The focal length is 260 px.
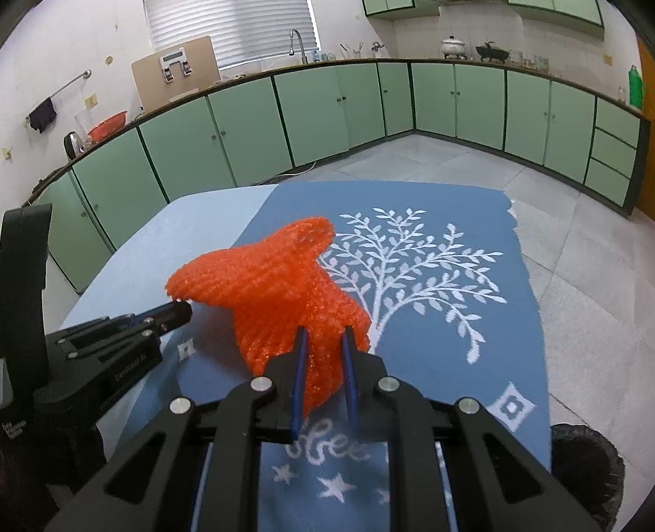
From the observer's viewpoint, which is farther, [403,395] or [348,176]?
[348,176]

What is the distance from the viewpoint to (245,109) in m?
1.32

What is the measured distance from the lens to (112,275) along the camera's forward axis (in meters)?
0.30

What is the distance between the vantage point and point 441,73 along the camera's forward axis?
158.3 centimetres

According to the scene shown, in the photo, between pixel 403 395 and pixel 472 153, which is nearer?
pixel 403 395

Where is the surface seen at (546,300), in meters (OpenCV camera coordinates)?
(0.765, 0.114, 0.675)

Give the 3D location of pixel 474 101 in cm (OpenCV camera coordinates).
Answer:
(115.3, -129.7, 151.9)

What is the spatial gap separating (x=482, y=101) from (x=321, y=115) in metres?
1.26

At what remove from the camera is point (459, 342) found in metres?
0.15

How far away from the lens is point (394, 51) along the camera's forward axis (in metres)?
2.10

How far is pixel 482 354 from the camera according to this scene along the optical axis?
0.14 m

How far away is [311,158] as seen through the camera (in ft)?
5.75

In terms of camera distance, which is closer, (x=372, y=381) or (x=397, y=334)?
(x=372, y=381)

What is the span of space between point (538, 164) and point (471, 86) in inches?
30.82

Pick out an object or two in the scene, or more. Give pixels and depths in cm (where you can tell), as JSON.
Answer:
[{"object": "black trash bin", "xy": [581, 462]}, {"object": "two-tone blue tablecloth", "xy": [452, 333], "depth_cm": 16.0}]

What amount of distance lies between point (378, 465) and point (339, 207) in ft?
0.87

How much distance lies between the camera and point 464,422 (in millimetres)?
56

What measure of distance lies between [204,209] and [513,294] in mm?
418
